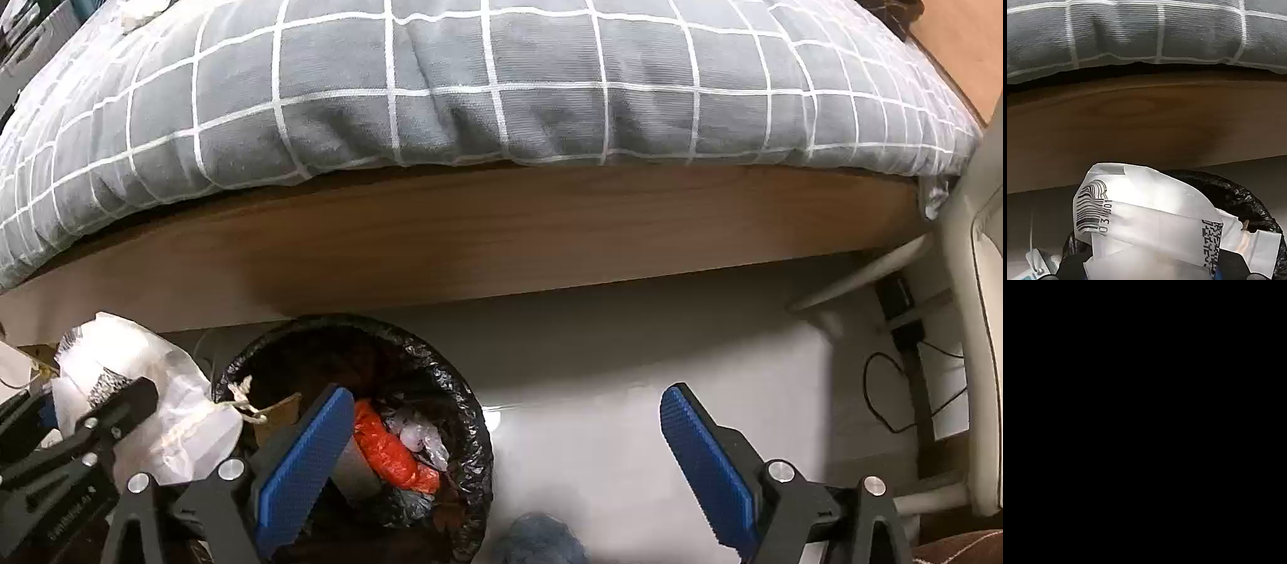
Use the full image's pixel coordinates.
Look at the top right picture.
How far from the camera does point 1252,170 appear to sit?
621mm

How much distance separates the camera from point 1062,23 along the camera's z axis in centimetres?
11.7

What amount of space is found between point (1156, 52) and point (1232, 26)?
45 mm

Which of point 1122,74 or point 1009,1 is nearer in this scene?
point 1009,1

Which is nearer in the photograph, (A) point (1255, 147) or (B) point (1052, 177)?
(B) point (1052, 177)

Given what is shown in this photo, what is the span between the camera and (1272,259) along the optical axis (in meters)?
0.122

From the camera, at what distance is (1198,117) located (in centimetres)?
23.5

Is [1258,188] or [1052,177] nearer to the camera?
[1052,177]

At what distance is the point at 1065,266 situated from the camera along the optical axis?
8.5 centimetres

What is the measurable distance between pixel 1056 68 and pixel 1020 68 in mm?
21

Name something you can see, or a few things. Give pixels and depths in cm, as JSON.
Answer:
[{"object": "power strip", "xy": [1027, 275], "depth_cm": 44.4}, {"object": "white paper bag", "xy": [1149, 232], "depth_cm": 8.8}, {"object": "black-lined bin", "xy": [1256, 207], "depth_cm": 31.0}]

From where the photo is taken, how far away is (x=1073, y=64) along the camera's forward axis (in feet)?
0.454

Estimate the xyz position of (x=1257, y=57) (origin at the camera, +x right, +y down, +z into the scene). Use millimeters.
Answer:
(68, -54, 148)

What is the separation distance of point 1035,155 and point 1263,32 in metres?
0.220

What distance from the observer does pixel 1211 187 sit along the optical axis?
0.330 metres

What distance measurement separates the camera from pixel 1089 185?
10.2 cm

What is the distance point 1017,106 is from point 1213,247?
0.526ft

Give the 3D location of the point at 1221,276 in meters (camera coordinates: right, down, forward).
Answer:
(0.026, 0.046, 0.078)
